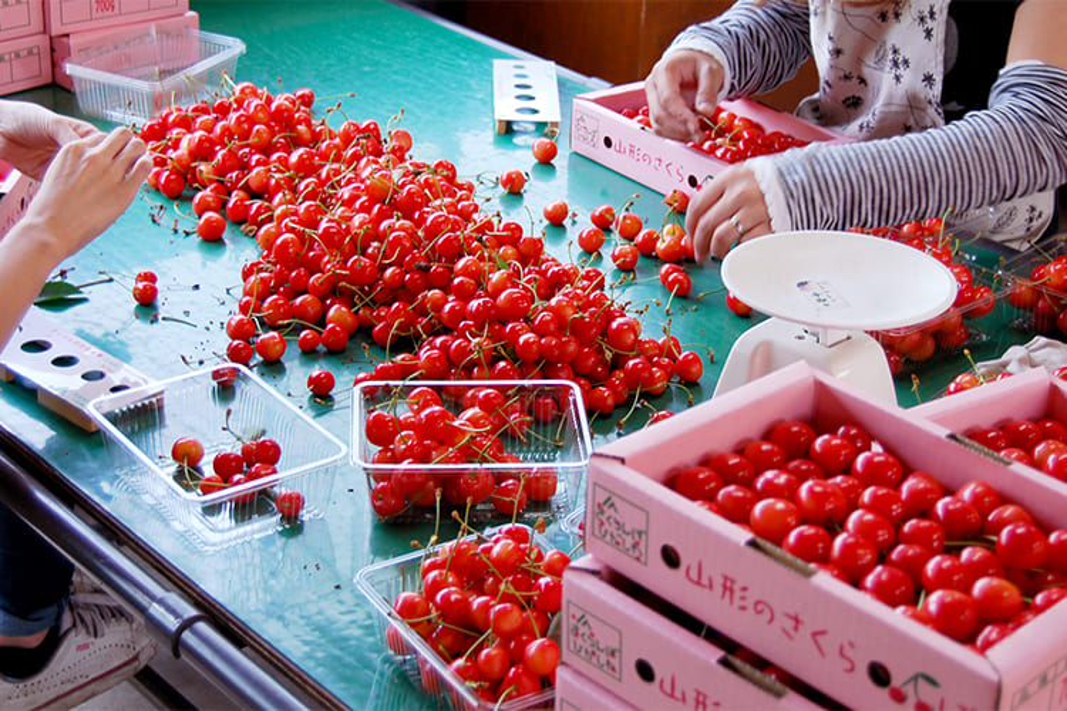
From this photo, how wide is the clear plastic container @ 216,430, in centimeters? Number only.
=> 12.8
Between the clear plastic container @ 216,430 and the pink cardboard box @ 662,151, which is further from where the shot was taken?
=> pink cardboard box
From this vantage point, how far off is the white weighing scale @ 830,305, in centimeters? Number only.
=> 101.4
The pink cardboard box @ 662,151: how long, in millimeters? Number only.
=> 265
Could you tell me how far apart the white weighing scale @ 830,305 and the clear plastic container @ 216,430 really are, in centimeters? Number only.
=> 45.8
